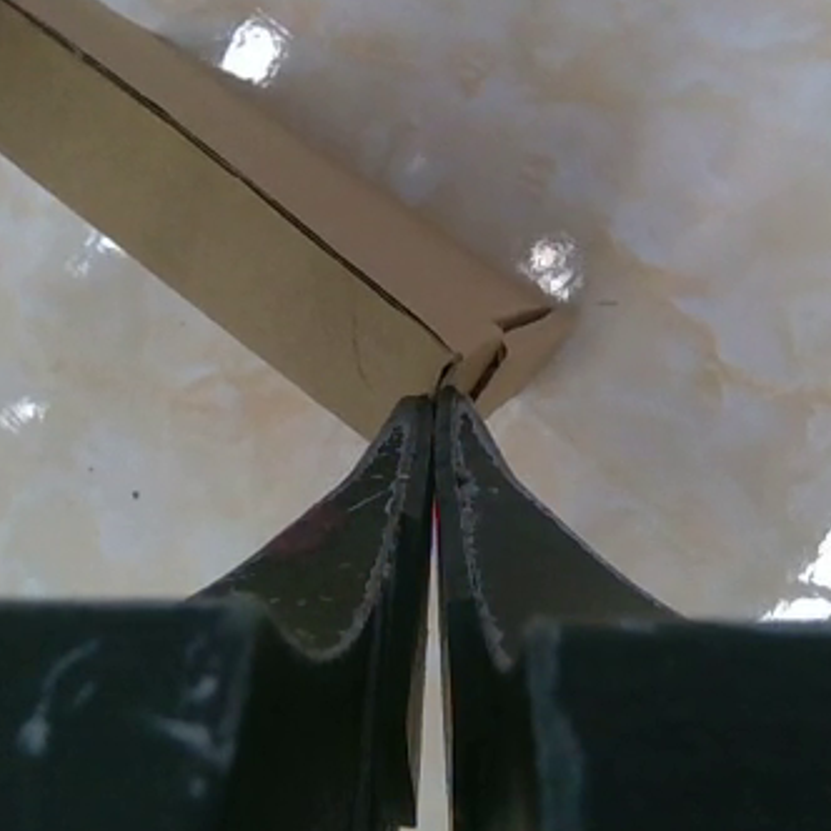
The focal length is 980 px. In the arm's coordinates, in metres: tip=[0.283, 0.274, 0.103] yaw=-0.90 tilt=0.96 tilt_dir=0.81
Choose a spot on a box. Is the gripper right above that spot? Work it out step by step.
Box: at (369, 309)
Going straight down, the gripper lands at: (513, 395)
Offset right in the picture ≈ -0.011 m
Offset up in the picture ≈ 0.017 m
Picture right, in the arm's axes = (cos(yaw), sin(yaw)) = (cos(-0.90), sin(-0.90)) = (0.622, -0.783)
Picture up, in the arm's axes = (-sin(yaw), cos(yaw)) = (0.783, 0.622)
Move = offset right · picture right + offset up · picture up = -0.011 · (0.622, -0.783) + 0.017 · (0.783, 0.622) = (0.006, 0.019) m
Goal = tip + move = (0.283, 0.274) + (0.006, 0.019) = (0.289, 0.293) m
Distance to move = √(0.006² + 0.019²) = 0.01992 m
Lined up (within 0.02 m)? 0.01992 < 0.02, so yes
